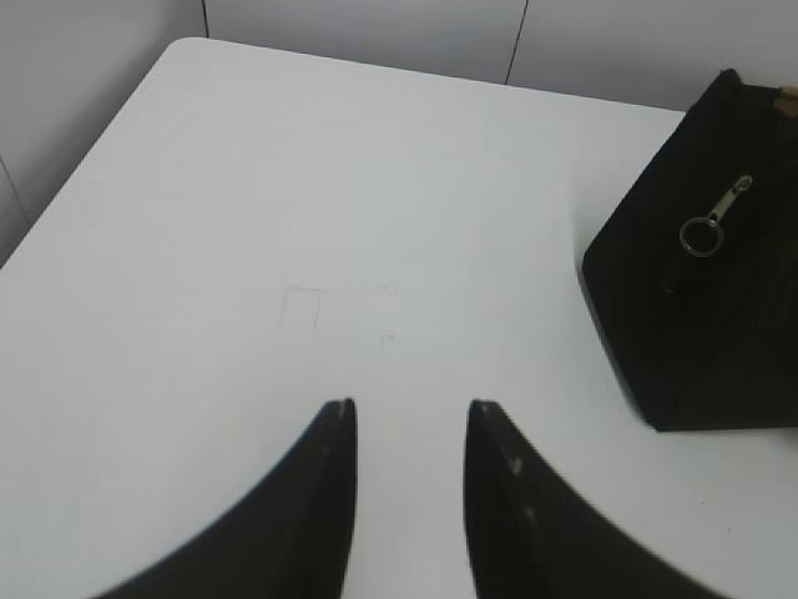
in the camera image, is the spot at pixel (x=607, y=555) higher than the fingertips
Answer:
no
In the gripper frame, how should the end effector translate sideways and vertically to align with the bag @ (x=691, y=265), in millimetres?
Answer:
right 177, then down 53
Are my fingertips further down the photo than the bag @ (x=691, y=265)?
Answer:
yes
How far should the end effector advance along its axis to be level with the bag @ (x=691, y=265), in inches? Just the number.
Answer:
10.4
